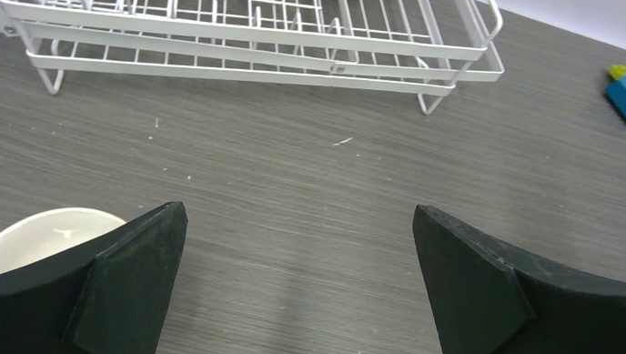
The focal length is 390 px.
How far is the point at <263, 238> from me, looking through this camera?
34.6 centimeters
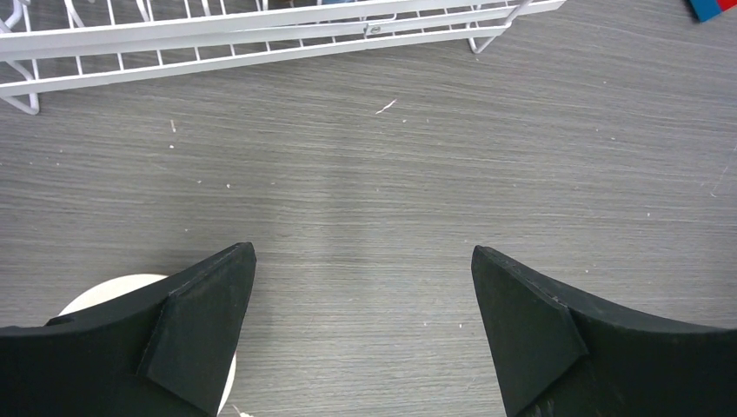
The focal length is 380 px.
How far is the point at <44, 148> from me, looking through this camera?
28.9 centimeters
